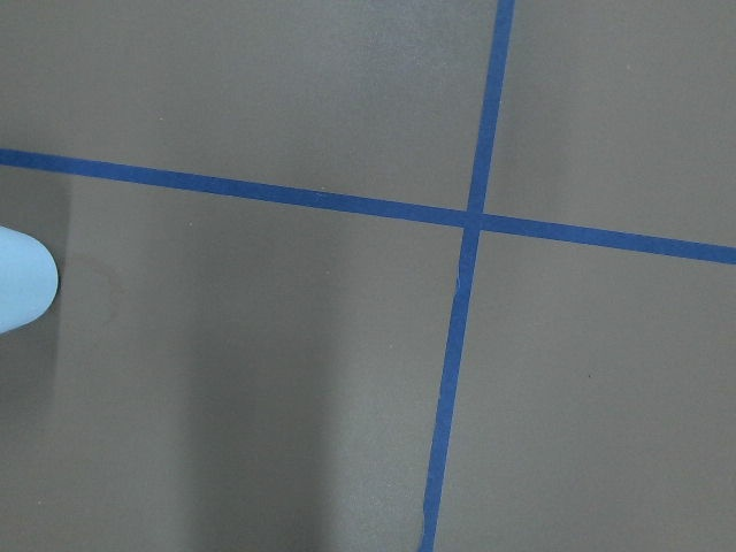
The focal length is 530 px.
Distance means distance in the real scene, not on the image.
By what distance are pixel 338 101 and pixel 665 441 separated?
28.8 centimetres

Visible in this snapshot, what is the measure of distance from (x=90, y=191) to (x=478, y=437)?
11.15 inches

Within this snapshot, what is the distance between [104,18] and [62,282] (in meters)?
0.16

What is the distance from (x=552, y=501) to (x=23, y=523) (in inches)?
13.11

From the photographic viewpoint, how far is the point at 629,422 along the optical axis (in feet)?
1.07

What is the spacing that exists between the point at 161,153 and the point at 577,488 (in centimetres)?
32.8

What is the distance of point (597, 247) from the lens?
0.32m

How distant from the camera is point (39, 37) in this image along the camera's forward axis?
0.32 meters

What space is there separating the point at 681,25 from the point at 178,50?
0.990 feet

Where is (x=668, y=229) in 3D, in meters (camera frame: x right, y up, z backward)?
(0.182, 0.027, -0.320)

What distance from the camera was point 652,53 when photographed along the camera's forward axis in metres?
0.32

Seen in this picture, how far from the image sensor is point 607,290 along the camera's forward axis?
32.2 cm

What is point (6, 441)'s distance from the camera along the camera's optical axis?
1.089 feet

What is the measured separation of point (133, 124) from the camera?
12.73 inches

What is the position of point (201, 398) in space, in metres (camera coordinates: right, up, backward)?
(-0.103, -0.077, -0.329)

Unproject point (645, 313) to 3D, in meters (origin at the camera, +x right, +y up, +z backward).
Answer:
(0.169, -0.024, -0.323)

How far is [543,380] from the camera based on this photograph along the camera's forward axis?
1.067 ft

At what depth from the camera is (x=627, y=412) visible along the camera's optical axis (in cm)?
32.5
